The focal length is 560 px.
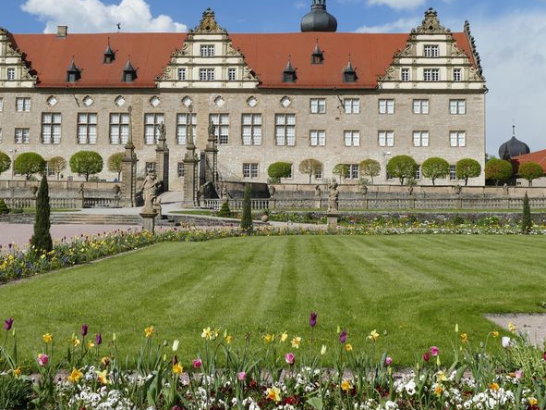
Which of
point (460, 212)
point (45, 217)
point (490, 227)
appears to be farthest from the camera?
point (460, 212)

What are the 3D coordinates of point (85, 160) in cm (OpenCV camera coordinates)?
(-1692, -402, 5059)

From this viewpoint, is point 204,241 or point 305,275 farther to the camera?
point 204,241

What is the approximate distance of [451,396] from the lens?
457 centimetres

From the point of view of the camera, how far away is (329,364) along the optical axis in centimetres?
568

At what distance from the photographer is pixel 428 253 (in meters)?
15.2

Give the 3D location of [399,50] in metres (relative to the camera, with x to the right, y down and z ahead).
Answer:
(11.98, -14.63, 53.29)

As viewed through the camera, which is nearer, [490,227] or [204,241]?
[204,241]

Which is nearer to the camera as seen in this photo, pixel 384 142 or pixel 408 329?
pixel 408 329

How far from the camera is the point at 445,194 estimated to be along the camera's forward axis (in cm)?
4250

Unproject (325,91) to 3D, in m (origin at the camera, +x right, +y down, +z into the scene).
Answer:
(4.97, -10.77, 53.22)

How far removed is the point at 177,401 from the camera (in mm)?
4526

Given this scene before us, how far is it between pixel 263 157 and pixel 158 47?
16.0 m

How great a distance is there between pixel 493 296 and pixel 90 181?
140ft

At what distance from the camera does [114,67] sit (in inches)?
2187

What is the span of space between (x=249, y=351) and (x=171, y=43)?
182 feet

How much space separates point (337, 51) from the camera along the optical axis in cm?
5598

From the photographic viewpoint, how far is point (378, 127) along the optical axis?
5295cm

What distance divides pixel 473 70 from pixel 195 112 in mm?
26282

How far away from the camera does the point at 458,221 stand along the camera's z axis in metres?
27.7

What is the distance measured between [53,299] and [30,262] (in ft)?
13.0

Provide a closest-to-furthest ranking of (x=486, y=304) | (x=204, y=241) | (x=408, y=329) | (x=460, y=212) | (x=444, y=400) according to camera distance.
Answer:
(x=444, y=400) < (x=408, y=329) < (x=486, y=304) < (x=204, y=241) < (x=460, y=212)

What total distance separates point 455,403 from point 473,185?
4915 centimetres
